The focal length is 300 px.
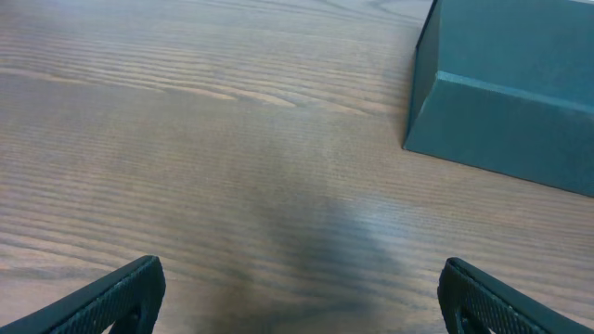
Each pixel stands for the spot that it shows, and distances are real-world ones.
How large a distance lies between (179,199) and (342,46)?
0.884ft

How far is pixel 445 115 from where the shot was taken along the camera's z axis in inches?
9.27

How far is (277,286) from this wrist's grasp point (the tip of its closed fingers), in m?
0.114

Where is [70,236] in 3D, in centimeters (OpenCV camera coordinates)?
(-16.4, 4.9, 21.3)

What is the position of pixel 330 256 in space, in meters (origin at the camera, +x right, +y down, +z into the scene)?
(0.022, 0.063, 0.214)

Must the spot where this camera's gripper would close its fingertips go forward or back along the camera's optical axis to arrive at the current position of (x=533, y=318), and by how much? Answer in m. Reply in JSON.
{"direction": "back", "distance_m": 0.035}

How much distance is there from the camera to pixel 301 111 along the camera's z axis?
0.301m

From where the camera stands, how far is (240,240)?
0.713ft

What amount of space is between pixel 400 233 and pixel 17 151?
325mm

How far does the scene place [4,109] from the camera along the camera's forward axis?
0.285 metres

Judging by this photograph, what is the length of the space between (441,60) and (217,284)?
0.740 ft

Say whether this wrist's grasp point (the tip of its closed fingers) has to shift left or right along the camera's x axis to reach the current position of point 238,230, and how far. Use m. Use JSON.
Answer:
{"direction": "left", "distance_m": 0.044}

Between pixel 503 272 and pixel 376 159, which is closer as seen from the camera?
pixel 503 272

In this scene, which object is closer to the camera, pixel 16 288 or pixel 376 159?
pixel 16 288

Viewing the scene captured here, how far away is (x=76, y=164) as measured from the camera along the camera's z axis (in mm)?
250

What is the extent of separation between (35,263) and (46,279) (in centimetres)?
1.6

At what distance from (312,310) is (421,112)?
0.169 meters

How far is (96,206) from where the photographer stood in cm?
22.8

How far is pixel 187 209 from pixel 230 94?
0.137 metres

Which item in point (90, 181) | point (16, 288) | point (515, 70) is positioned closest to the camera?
point (16, 288)

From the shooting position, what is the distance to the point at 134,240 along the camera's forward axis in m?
0.213

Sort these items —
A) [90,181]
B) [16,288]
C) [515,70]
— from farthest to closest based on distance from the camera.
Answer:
[90,181] → [515,70] → [16,288]

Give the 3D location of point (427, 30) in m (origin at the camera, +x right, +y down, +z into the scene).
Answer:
(0.139, -0.149, 0.325)

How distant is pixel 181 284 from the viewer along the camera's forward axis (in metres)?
0.197

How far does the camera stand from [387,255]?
216mm

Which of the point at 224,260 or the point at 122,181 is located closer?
the point at 224,260

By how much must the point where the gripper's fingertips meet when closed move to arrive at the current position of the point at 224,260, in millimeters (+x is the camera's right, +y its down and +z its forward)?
(-51, 30, 113)
